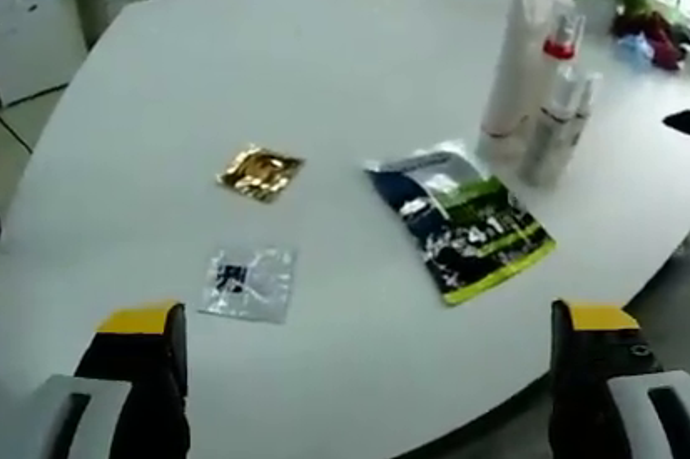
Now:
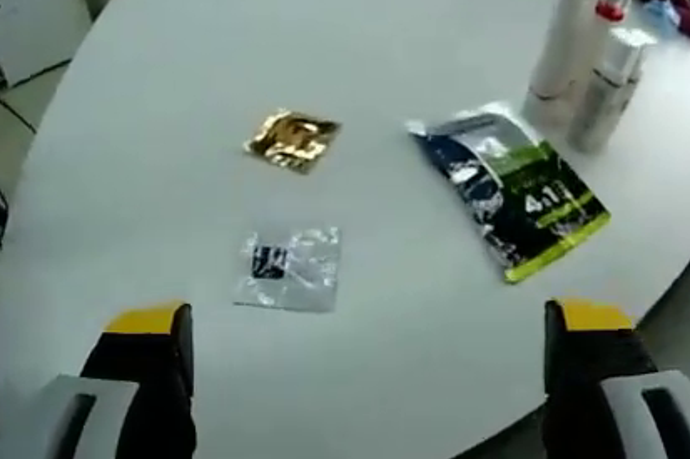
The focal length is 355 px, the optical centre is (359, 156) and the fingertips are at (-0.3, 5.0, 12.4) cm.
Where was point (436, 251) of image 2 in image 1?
[383, 276]
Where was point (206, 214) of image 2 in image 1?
[180, 235]
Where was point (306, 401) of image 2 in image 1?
[257, 399]
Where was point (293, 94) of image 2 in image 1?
[266, 129]
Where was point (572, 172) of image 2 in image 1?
[519, 205]
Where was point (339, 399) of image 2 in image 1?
[287, 399]
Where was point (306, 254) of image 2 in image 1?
[263, 271]
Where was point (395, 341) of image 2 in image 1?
[339, 351]
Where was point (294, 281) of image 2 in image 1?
[251, 295]
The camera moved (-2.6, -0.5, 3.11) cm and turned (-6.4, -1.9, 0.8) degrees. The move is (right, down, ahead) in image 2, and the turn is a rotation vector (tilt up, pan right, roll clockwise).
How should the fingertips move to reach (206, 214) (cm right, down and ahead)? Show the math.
In image 1: (180, 235)
Lens distortion: too large to triangulate
Depth: about 24.2 cm
Right of the camera: about -11.3 cm
Down from the camera: about 4.3 cm
From the fingertips = (right, down, depth) - fingertips = (-11.3, 4.3, 24.2) - (-0.3, 5.0, 12.4) = (-11.0, -0.7, 11.8) cm
Between the fingers? no
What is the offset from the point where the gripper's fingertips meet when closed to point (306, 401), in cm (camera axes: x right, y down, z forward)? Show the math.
In image 1: (257, 399)
Lens distortion: too large to triangulate
Depth: about 15.8 cm
Right of the camera: about -2.9 cm
Down from the camera: about 13.4 cm
From the fingertips = (right, down, depth) - fingertips = (-2.9, 13.4, 15.8) - (-0.3, 5.0, 12.4) = (-2.6, 8.4, 3.4) cm
Between the fingers? no
